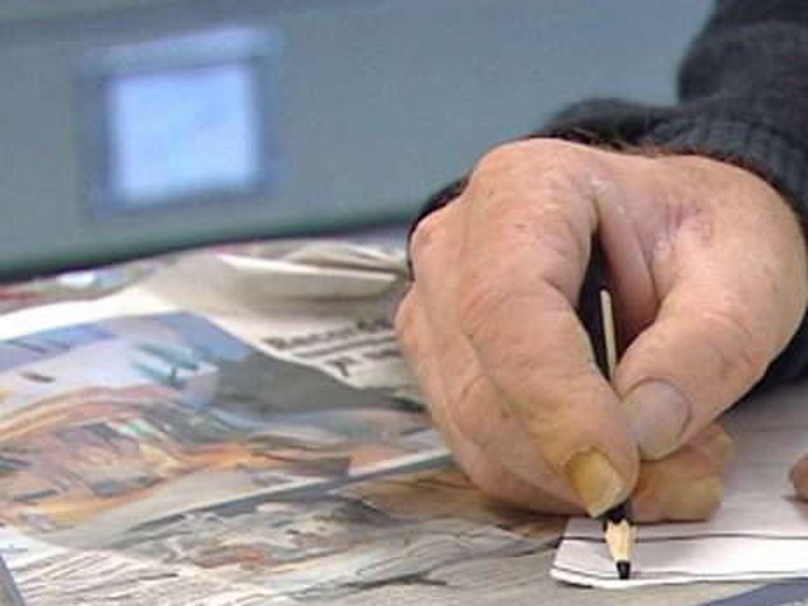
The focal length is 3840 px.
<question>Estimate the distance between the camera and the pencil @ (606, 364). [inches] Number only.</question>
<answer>31</answer>
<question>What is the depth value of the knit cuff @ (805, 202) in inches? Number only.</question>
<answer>35</answer>
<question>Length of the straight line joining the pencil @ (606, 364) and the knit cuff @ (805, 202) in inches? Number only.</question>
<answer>4</answer>
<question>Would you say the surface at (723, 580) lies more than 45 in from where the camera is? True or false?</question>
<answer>false</answer>
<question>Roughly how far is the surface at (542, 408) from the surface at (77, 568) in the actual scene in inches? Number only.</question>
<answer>4</answer>
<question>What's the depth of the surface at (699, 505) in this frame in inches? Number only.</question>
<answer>31</answer>
